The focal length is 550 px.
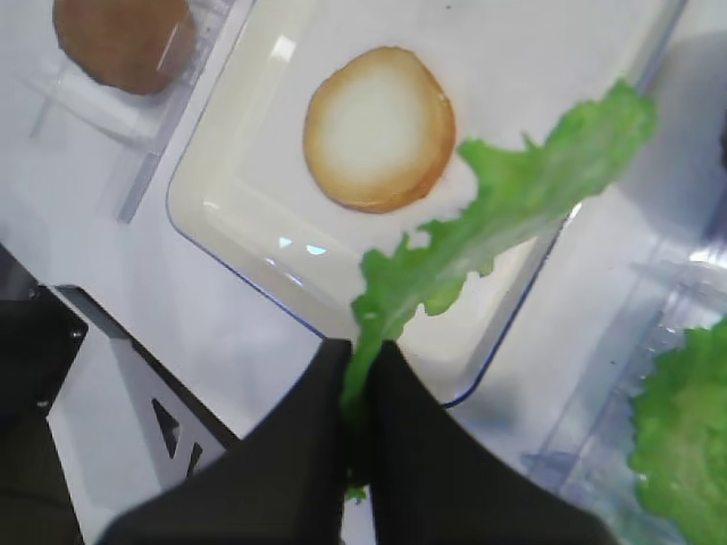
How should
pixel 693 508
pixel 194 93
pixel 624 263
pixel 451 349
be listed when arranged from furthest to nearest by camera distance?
pixel 194 93
pixel 451 349
pixel 624 263
pixel 693 508

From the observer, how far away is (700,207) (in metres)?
0.255

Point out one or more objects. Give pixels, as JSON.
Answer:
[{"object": "frilly green lettuce", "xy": [510, 216]}]

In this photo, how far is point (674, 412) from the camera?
0.216 metres

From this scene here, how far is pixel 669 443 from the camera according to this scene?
0.213 metres

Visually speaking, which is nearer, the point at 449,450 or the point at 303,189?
the point at 449,450

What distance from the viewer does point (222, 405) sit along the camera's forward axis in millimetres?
372

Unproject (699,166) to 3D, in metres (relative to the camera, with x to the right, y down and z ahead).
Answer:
(0.153, -0.041, 0.257)

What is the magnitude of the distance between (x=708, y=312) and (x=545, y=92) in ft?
0.435

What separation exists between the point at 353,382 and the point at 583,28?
0.846 ft

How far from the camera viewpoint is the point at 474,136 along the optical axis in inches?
12.31

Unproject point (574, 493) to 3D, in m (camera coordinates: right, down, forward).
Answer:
(0.097, 0.111, 0.262)

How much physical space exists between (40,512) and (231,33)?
47.2 cm

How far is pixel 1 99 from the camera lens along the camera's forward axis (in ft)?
1.857

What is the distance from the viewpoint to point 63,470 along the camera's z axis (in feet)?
1.655

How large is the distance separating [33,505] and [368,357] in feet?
1.857

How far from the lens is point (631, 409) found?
0.255 m

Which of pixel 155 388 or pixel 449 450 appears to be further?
pixel 155 388
